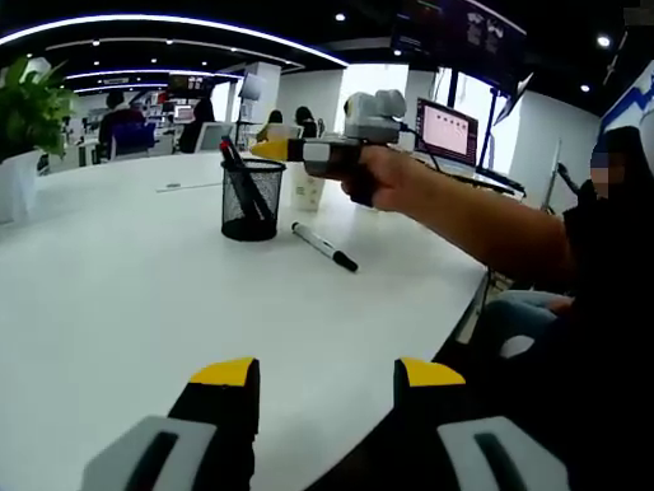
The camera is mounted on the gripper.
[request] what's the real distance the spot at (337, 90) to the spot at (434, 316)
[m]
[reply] approx. 6.042 m
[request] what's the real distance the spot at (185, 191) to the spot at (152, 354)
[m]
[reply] approx. 0.451 m
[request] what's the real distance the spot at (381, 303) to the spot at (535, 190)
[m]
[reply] approx. 4.494 m
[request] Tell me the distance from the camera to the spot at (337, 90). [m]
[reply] approx. 5.212 m
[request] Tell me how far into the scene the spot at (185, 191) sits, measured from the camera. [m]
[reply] approx. 0.518 m
